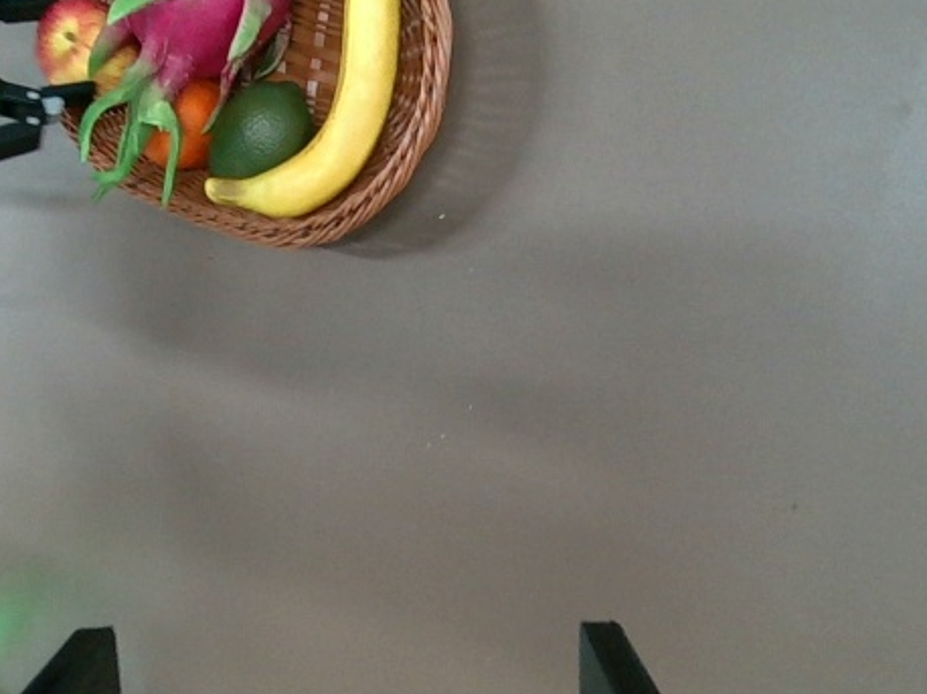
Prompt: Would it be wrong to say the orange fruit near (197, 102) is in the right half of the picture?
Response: yes

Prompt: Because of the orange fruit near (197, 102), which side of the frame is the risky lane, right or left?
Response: left

